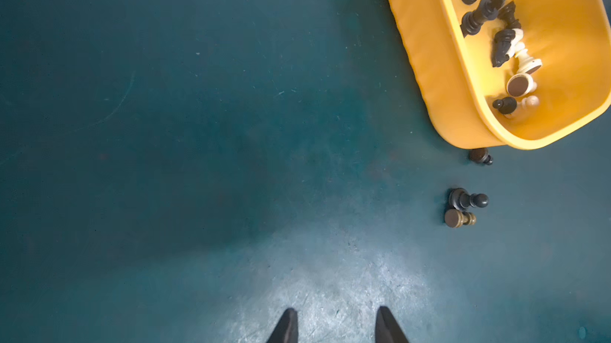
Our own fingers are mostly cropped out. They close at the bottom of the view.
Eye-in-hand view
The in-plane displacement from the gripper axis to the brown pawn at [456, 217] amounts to 10.5 cm right and 3.2 cm down.
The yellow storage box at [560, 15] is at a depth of 23.0 cm.
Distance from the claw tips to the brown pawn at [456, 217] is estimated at 16.2 cm.
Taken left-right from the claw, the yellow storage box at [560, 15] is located 20.8 cm right.
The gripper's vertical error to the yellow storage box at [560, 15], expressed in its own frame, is 11.7 cm up.
